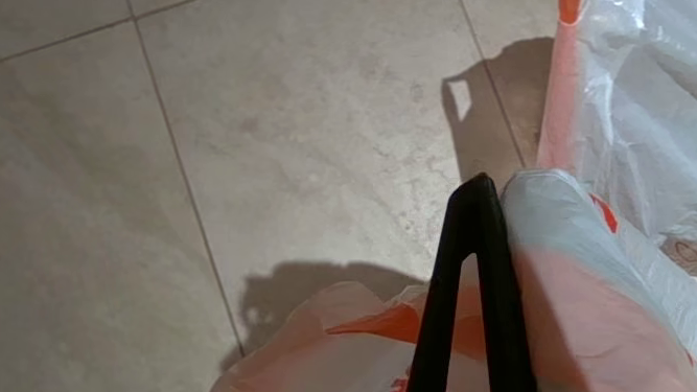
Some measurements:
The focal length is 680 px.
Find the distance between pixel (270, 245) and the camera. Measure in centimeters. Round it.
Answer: 65
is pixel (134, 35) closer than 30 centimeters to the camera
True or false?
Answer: false
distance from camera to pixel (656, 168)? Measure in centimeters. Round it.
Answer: 40
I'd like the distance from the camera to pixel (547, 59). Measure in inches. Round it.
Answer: 26
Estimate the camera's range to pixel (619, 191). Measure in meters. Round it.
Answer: 0.42
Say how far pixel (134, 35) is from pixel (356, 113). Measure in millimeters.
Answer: 227
